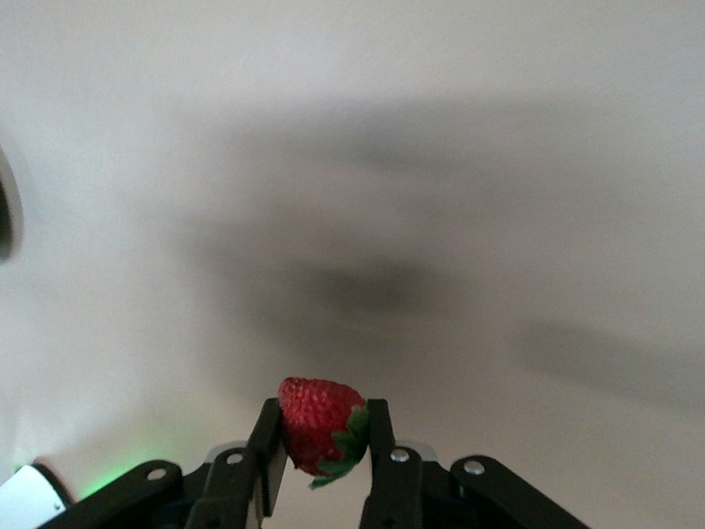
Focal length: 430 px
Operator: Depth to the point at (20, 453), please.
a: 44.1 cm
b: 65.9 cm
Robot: b
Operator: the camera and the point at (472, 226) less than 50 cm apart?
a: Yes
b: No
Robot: a
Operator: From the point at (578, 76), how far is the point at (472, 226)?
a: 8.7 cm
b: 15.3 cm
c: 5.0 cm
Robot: a
